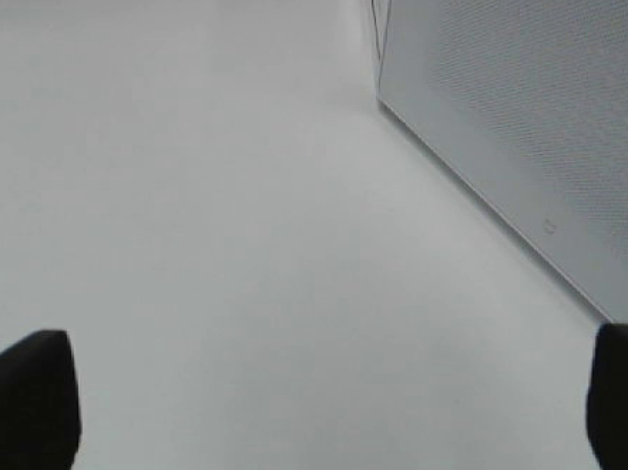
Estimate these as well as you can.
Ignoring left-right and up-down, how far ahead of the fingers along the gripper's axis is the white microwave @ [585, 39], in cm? 25.7 centimeters
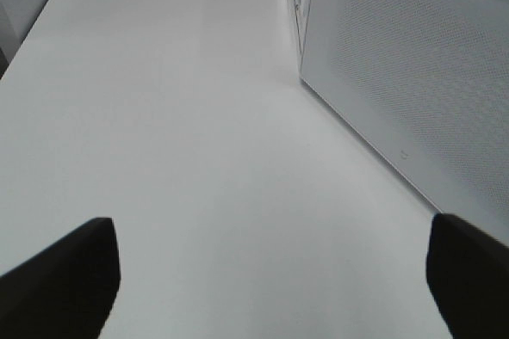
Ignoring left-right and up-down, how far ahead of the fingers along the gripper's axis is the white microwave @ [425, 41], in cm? 25.7 centimeters
